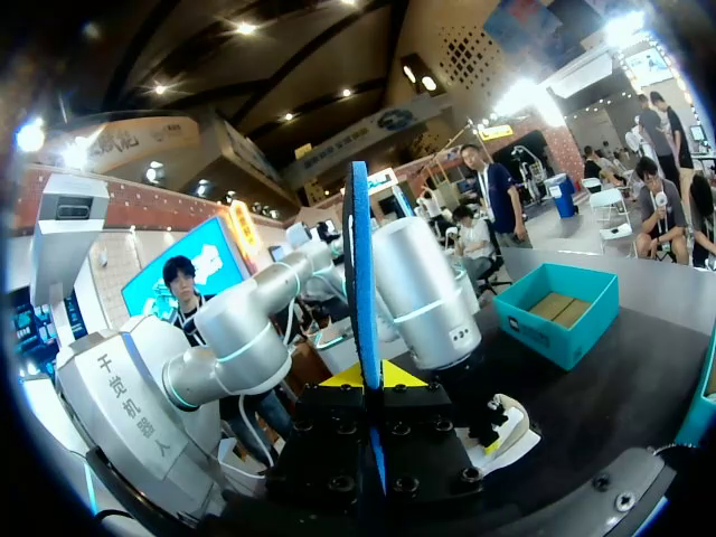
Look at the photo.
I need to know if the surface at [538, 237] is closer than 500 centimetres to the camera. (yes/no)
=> Yes.
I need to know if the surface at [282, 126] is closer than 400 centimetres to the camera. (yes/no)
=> No.
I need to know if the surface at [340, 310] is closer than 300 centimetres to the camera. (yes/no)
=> Yes.
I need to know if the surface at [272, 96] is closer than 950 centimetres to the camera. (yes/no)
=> Yes.
